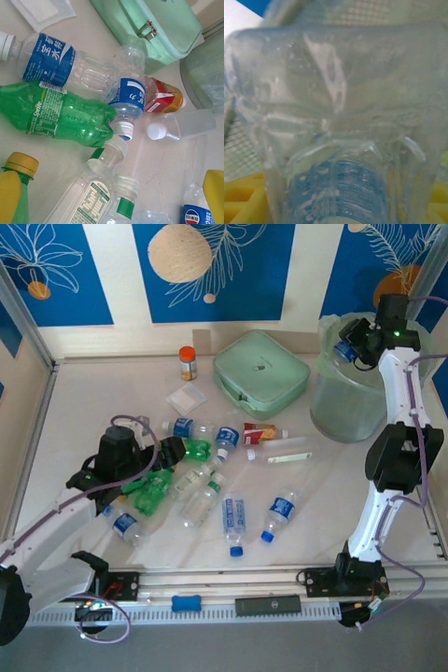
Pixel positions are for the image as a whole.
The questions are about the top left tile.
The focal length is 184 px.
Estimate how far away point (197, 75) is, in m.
0.48
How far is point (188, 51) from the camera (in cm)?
37.3
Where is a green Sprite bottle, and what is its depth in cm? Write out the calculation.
Location: (61, 114)
Endpoints: (34, 134), (45, 83)
Span in pixels = sqrt((45 - 34)**2 + (134 - 83)**2) = 52 px
Physical span ~ 5.8 cm
Distance = focal length * physical span / span in pixels = 184 * 5.8 / 52 = 20.5 cm
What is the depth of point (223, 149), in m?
0.54
